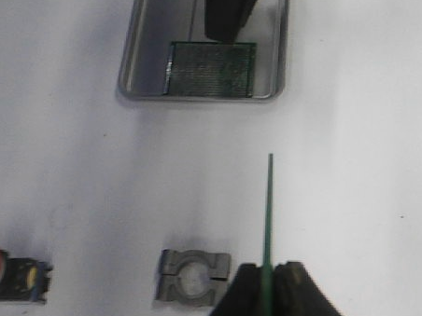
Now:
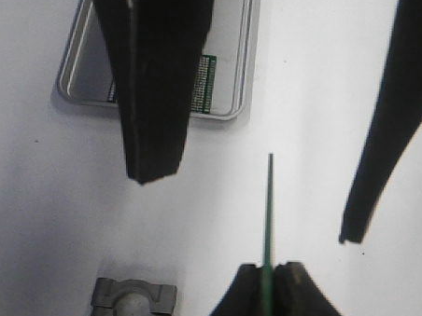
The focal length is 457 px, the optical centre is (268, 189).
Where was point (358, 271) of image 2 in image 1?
[399, 236]
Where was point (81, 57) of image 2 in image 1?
[137, 56]
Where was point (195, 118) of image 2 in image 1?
[239, 103]
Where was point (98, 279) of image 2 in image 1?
[163, 250]
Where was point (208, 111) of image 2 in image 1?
[251, 95]
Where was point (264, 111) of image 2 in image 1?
[303, 91]
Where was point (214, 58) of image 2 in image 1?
[254, 45]
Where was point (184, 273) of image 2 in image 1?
[237, 243]
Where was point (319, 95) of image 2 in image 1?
[356, 71]
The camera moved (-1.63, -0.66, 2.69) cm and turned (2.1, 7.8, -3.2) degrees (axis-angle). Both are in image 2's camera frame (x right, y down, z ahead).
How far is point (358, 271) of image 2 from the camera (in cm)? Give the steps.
Same point in image 1: (399, 236)
Lens distortion: small
With the camera's turn undone = (399, 236) rotated by (-2.1, -7.8, 3.2) degrees = (331, 257)
Parallax in x = 331 − 358 = -27 px
Pixels from centre = 331 − 268 = 63 px
Depth = (focal length × move right − pixels from centre × move ahead) / parallax = (457 × (-1.63) − 63 × 2.69) / (-27) = (-744.91 − 169.47) / (-27) = -914.38 / (-27) = 33.9 cm
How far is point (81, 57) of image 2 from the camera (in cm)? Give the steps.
Same point in image 1: (137, 56)
Lens distortion: small
With the camera's turn undone = (137, 56) rotated by (-2.1, -7.8, 3.2) degrees = (76, 59)
Parallax in x = 76 − 81 = -5 px, too small to triangulate
Depth ≈ 36.9 cm
